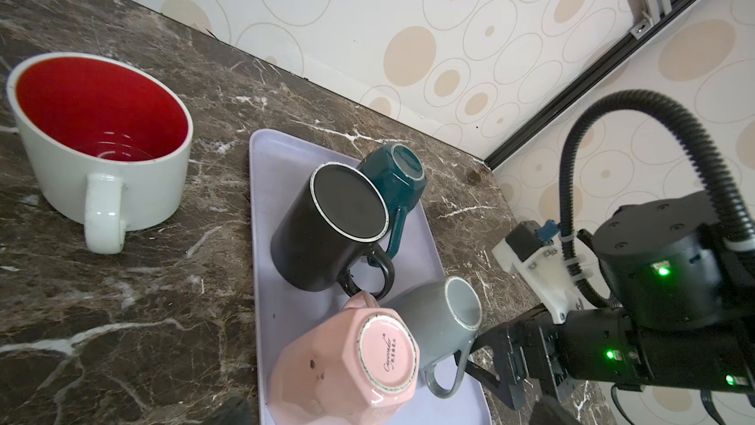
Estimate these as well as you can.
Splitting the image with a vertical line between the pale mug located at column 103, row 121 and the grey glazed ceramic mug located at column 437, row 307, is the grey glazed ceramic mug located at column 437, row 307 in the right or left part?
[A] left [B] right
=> [B]
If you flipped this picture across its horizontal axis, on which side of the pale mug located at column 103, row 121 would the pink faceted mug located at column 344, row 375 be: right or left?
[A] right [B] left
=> [A]
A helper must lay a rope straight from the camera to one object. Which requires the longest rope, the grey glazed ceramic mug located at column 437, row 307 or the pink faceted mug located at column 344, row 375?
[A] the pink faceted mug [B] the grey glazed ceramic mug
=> [B]
